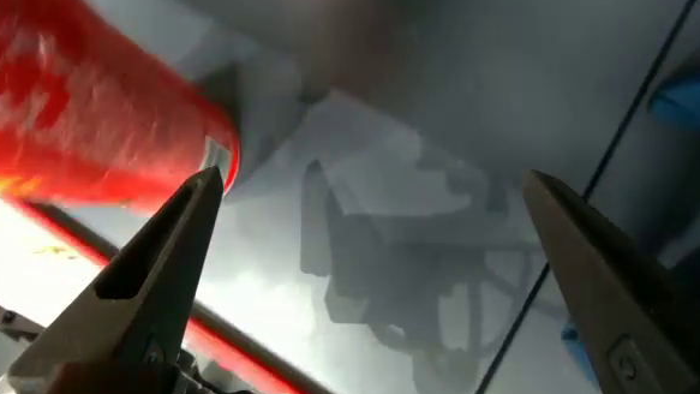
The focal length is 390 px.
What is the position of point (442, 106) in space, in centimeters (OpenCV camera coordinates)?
(5.5, -5.4, 23.3)

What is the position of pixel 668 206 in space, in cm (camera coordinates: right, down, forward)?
(17.9, 0.5, 22.1)

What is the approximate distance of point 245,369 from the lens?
0.673 feet

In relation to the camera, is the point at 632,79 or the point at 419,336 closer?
the point at 419,336

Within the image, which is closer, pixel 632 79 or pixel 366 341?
pixel 366 341

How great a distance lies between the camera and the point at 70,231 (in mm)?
217

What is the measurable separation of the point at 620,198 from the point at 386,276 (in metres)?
0.140

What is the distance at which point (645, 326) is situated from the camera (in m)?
0.072

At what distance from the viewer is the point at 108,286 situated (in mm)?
79

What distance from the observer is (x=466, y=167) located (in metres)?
0.226

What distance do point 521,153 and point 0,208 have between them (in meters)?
0.301

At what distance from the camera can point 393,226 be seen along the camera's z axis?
0.218 m

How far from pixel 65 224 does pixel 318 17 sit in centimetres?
19.2

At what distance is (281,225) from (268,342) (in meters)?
0.062

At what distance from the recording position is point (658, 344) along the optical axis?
69mm

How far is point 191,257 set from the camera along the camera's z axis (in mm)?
100

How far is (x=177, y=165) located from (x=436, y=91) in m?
0.153

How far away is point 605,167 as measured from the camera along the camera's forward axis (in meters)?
0.226

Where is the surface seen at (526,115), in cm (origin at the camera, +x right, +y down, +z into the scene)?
(10.4, -4.8, 23.2)

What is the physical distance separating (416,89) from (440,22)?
49 mm
